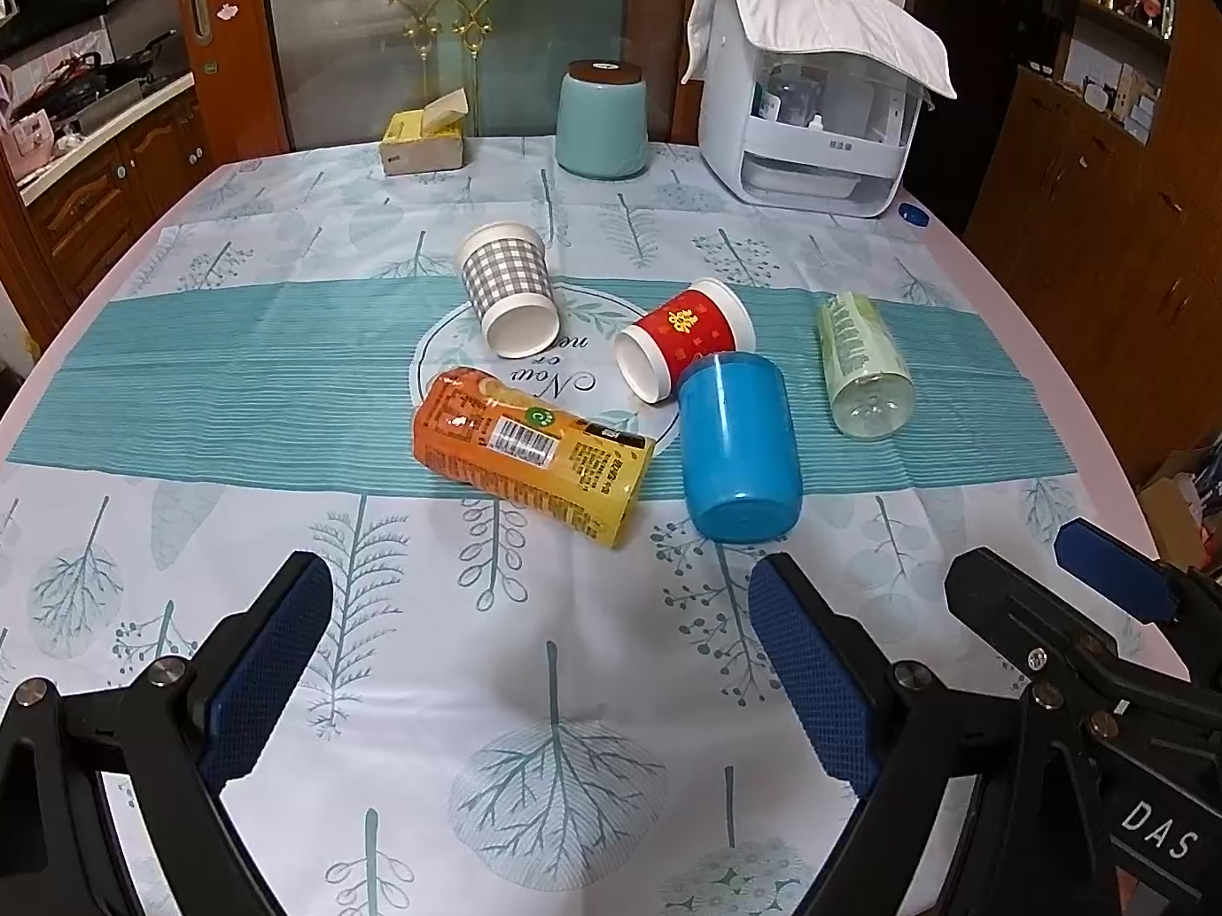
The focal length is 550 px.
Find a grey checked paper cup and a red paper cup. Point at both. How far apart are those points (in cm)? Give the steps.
Grey checked paper cup: pixel (509, 291), depth ~ 36.4 cm
Red paper cup: pixel (684, 337), depth ~ 33.5 cm
Offset in the image plane ~ 11.7 cm
Depth offset = 36.4 - 33.5 = 2.9 cm
Distance = sqrt(offset in the image plane**2 + depth offset**2) = sqrt(11.7**2 + 2.9**2) = 12.1 cm
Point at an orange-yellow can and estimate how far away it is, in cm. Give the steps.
Position in the image: (531, 453)
Edges: (423, 403), (636, 496)
Apparent span = sqrt((636 - 423)**2 + (496 - 403)**2) = 232 px
True span ~ 12.2 cm
Depth = focal length * true span / apparent span = 550 * 12.2 / 232 = 28.9 cm
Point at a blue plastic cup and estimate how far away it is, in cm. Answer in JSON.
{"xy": [739, 457], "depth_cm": 27.6}
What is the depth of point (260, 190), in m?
0.623
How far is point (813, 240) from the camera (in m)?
0.540
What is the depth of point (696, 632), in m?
0.262
